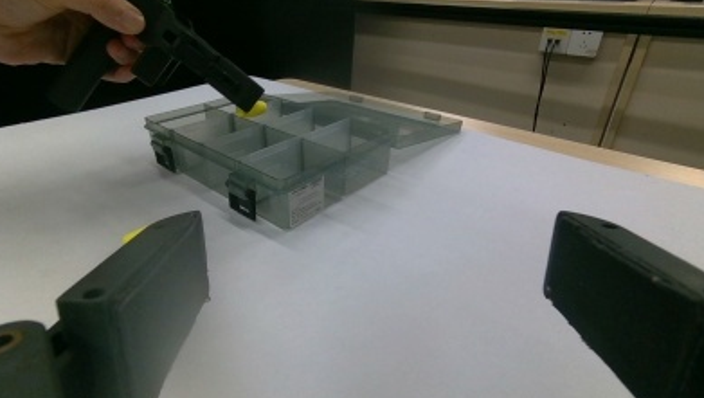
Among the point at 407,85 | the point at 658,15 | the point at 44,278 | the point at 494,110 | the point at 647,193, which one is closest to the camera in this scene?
the point at 44,278

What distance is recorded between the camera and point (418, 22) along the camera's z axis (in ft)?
4.932

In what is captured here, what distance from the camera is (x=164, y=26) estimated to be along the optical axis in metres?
0.260

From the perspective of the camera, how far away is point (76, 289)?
59mm

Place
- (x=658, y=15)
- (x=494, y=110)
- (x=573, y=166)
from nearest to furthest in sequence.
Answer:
1. (x=573, y=166)
2. (x=658, y=15)
3. (x=494, y=110)

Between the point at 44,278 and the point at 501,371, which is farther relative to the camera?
the point at 44,278

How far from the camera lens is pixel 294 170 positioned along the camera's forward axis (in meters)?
0.320

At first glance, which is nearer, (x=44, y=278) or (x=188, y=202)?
(x=44, y=278)

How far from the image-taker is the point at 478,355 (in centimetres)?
18.8

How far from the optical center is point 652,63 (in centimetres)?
118.8

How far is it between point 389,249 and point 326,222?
5.3 cm

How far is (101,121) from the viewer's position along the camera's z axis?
0.475 m

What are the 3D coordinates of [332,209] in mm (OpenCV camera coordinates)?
(-15, 8, 302)

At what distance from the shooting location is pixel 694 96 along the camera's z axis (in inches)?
46.02

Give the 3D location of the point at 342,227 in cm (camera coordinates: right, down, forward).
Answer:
(-0.7, 2.1, 28.0)

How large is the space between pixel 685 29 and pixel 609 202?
1.126 metres

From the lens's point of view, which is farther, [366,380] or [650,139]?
[650,139]

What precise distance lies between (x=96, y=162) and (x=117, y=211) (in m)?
0.112

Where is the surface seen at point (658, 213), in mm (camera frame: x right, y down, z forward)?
(232, 11, 301)

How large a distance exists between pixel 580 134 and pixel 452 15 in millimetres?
613

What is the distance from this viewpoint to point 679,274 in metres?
0.063

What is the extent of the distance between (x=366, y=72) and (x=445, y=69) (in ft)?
1.191

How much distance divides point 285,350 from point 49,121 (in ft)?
1.572
